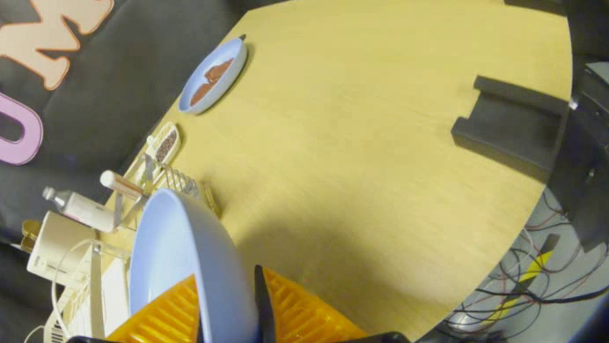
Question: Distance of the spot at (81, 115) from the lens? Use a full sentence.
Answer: The image puts the spot at (81, 115) at a depth of 69.1 cm.

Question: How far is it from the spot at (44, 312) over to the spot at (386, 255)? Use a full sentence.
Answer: In the real scene, the spot at (44, 312) and the spot at (386, 255) are separated by 121.2 cm, point to point.

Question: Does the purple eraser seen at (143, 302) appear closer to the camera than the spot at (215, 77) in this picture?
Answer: The camera can't see the purple eraser from here.

